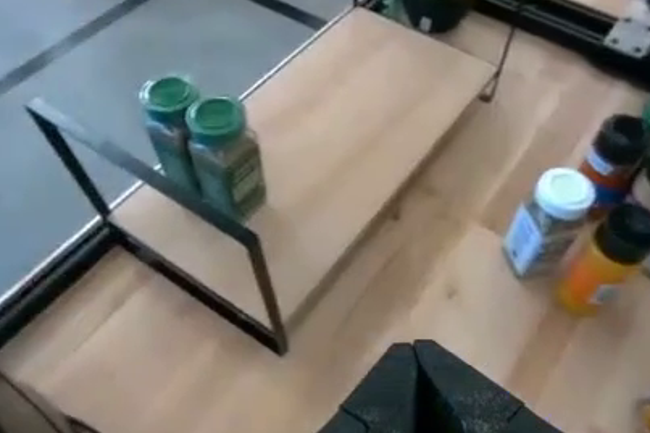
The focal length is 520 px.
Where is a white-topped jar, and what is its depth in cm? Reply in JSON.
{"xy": [550, 218], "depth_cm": 42.3}
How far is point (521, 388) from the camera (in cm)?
44.3
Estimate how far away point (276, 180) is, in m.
0.493
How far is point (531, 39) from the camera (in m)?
0.695
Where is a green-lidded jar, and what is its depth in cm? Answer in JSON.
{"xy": [223, 141], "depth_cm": 38.5}
